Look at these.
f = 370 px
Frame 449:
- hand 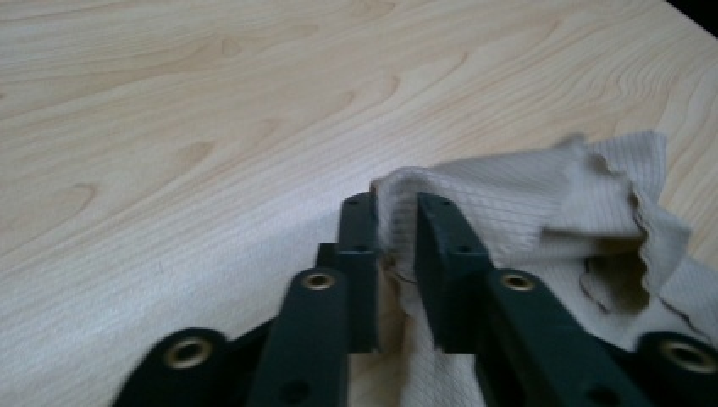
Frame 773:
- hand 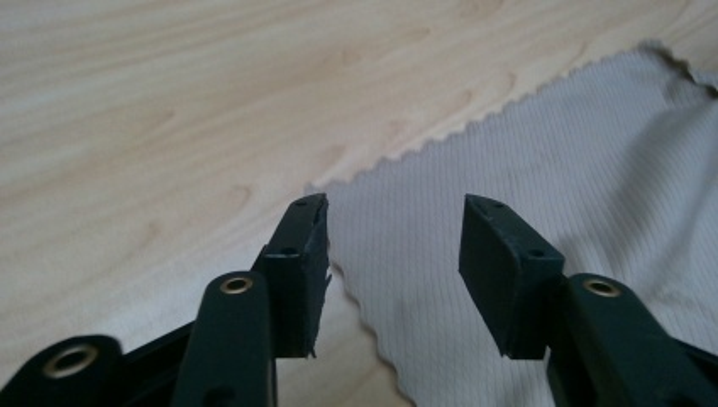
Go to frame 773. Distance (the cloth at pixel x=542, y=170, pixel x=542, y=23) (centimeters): 12.7
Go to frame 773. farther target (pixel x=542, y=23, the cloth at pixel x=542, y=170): pixel x=542, y=23
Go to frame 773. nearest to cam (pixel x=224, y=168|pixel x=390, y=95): pixel x=224, y=168
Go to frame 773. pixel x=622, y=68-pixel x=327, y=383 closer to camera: pixel x=327, y=383
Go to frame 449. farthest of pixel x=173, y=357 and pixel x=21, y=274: pixel x=21, y=274
